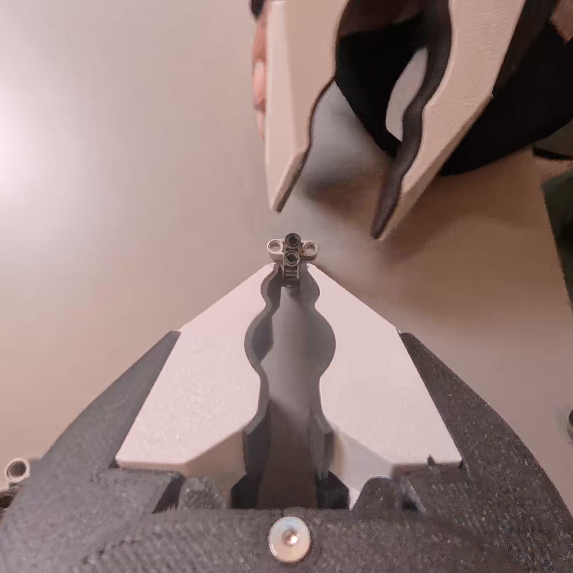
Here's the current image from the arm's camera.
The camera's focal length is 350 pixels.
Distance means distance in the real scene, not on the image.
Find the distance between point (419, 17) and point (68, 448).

approximately 26.7 cm

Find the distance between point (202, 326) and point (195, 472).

approximately 4.2 cm

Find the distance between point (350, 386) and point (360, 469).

approximately 1.8 cm

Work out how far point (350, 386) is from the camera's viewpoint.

approximately 7.8 cm

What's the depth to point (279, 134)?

approximately 12.6 cm

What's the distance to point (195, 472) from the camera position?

approximately 6.2 cm

